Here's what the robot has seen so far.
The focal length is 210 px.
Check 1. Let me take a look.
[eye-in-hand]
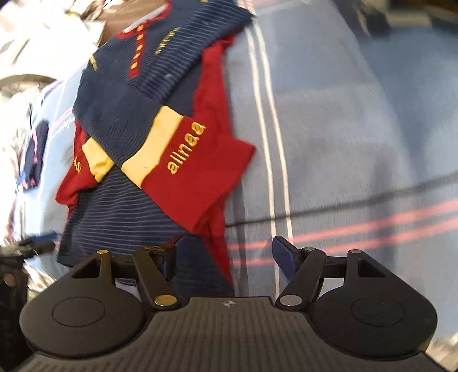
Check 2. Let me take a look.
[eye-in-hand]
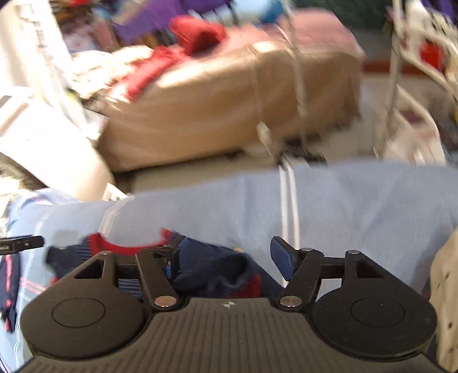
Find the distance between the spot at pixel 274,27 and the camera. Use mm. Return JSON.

{"value_mm": 848}

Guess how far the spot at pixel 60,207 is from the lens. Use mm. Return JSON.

{"value_mm": 390}

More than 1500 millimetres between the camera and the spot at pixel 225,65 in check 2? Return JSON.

{"value": false}

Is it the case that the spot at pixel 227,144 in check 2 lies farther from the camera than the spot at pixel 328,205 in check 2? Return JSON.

{"value": true}

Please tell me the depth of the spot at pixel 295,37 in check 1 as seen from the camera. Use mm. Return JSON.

{"value_mm": 191}

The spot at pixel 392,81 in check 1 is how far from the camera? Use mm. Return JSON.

{"value_mm": 141}

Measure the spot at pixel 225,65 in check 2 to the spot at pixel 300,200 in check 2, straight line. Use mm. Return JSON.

{"value_mm": 691}

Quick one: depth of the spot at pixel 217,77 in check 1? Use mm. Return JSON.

{"value_mm": 213}

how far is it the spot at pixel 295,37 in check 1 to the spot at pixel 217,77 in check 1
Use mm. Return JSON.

{"value_mm": 104}

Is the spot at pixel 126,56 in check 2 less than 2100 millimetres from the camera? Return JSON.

{"value": true}

